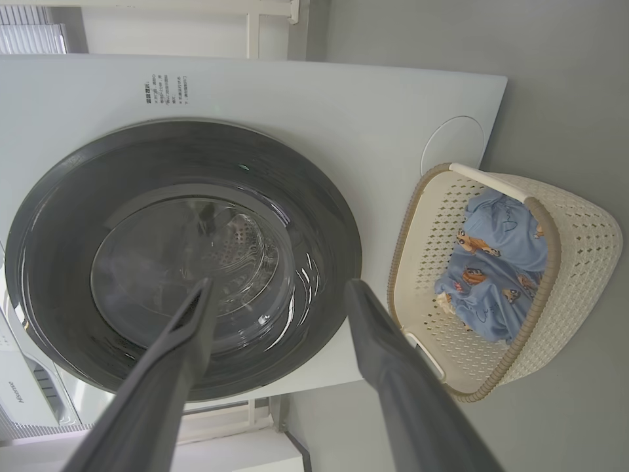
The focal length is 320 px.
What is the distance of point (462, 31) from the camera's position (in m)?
0.608

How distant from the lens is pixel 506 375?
389mm

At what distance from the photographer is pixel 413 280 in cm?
58.7

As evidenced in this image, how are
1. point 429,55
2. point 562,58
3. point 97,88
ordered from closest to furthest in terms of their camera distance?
point 97,88 < point 562,58 < point 429,55

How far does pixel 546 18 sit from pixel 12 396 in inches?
38.96

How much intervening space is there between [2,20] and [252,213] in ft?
3.939

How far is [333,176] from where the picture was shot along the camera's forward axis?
1.541ft

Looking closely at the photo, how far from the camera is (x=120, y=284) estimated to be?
17.32 inches

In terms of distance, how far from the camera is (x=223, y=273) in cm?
52.2

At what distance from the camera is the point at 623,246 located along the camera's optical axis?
395 mm

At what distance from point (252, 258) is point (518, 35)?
51.2cm

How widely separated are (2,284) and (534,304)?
643 millimetres

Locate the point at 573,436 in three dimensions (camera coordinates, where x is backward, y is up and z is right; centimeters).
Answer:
(-44.3, -27.0, 35.0)

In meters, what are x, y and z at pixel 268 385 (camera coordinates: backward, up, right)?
(-0.623, -0.301, -0.092)

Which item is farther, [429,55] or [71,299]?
[429,55]

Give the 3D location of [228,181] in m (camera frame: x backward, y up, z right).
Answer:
(-0.398, 0.068, -0.107)

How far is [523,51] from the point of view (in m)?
0.503

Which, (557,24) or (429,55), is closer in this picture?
(557,24)

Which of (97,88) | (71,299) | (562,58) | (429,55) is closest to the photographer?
(97,88)

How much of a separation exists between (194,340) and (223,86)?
36.7 cm

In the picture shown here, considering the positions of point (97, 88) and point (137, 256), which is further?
point (137, 256)

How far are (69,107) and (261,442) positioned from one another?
214.3cm

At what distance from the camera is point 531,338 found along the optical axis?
0.368 m
